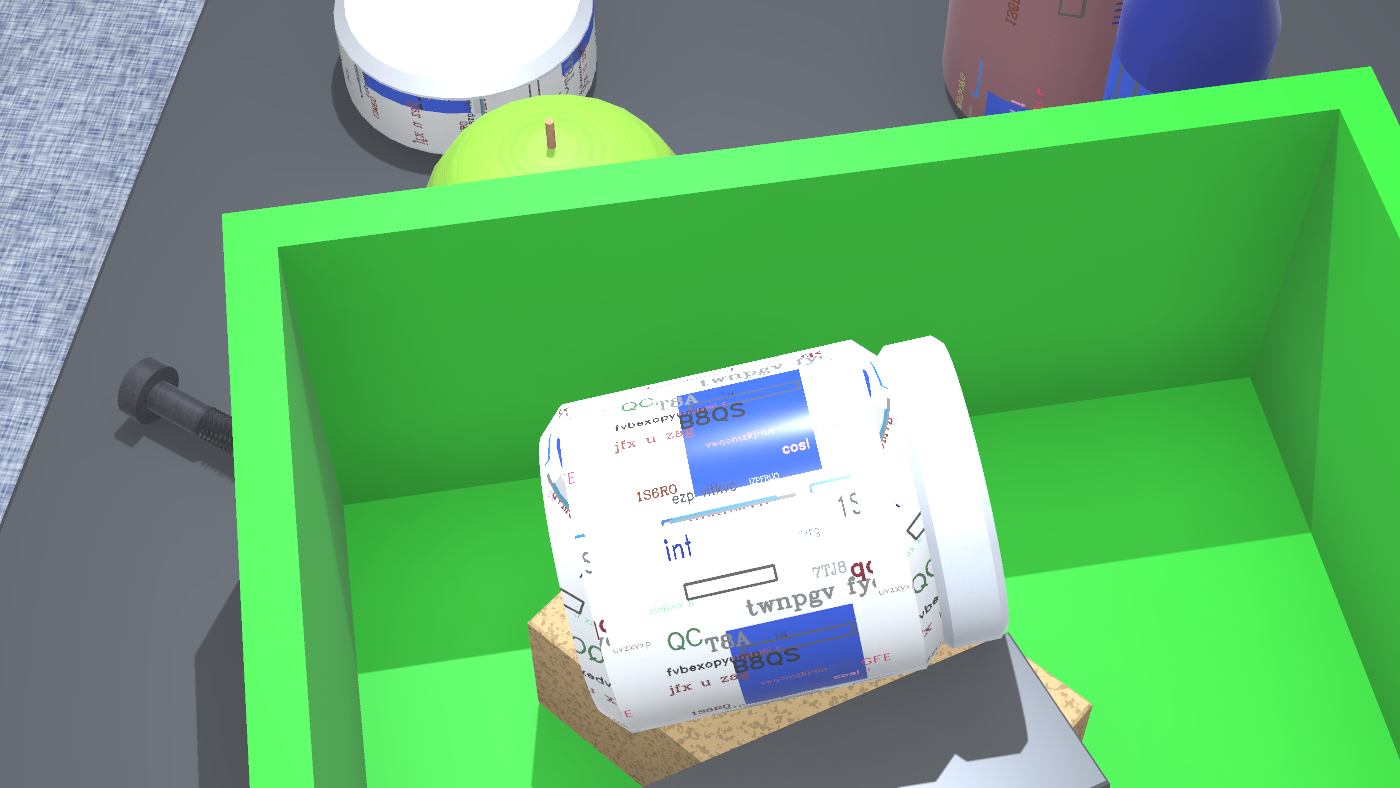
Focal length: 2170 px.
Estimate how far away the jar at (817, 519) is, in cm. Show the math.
Actual size ~ 9.4 cm
Edges: (558, 577), (985, 482)
Apparent size = sqrt((985 - 558)**2 + (577 - 482)**2) = 437 px
Depth = focal length * actual size / apparent size = 2170 * 9.4 / 437 = 46.7 cm
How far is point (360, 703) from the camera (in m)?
0.594
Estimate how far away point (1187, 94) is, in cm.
56.6
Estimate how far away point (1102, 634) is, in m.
0.605
